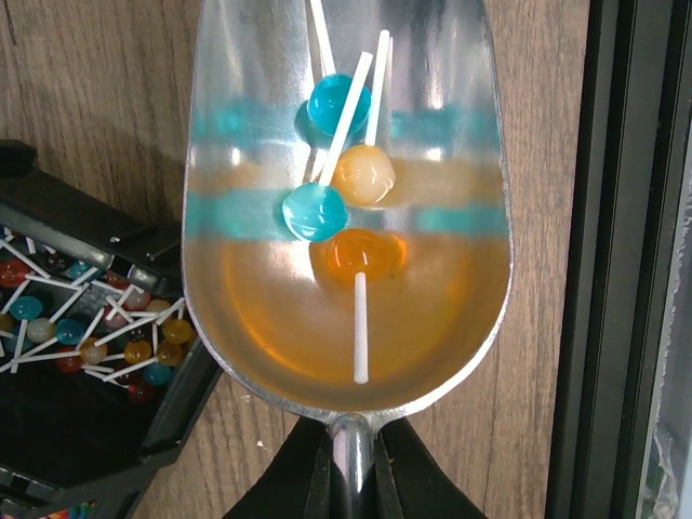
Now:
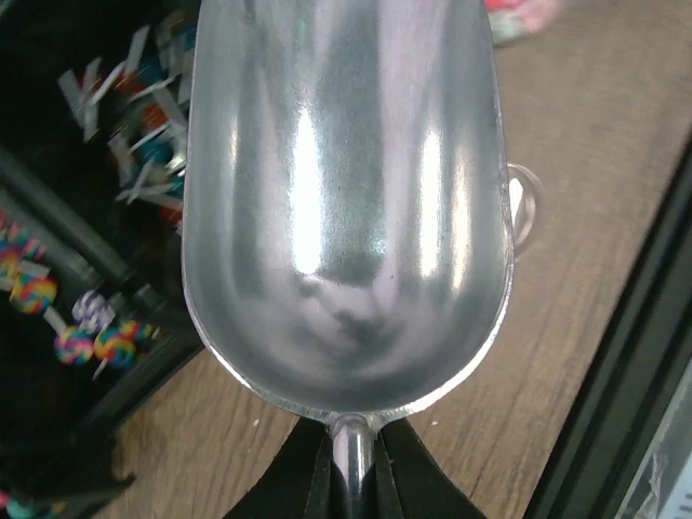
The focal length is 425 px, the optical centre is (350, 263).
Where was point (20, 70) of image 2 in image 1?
out of view
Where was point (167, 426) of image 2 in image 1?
out of view
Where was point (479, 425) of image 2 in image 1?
[465, 462]
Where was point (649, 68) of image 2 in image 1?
[513, 52]
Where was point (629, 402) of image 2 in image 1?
[612, 392]
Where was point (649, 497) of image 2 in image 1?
[664, 479]
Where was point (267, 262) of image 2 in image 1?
moved
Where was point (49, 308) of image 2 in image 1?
out of view
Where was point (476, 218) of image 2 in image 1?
moved
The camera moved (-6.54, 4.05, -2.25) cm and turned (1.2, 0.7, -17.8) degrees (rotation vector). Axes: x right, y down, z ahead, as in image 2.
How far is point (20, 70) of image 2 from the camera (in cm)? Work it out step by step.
Match in image 1: out of view, so can't triangulate
Estimated depth: about 20.5 cm
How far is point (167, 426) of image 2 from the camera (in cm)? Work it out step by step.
Match in image 1: out of view, so can't triangulate
Estimated depth: about 30.7 cm
